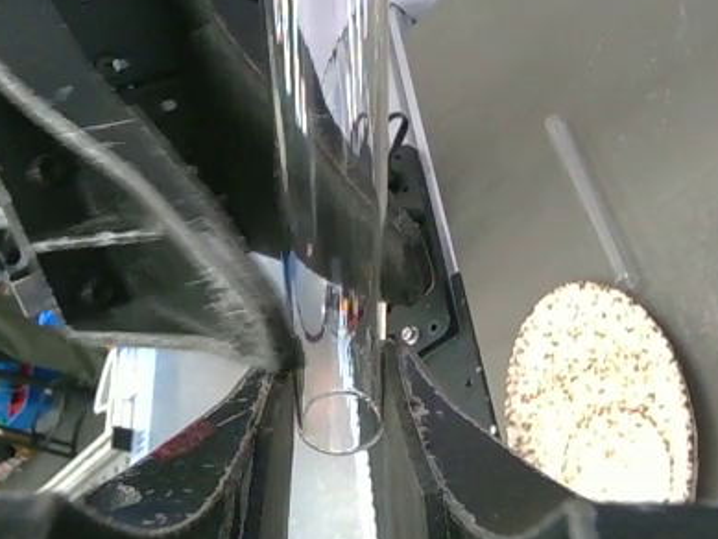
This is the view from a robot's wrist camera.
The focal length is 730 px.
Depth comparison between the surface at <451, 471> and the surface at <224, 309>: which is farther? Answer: The surface at <224, 309> is further.
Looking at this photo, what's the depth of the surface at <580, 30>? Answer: 527 mm or so.
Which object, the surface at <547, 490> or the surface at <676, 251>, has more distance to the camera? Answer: Looks like the surface at <676, 251>.
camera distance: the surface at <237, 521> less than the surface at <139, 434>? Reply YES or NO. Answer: YES
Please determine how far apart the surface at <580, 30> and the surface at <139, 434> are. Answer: Approximately 652 mm.
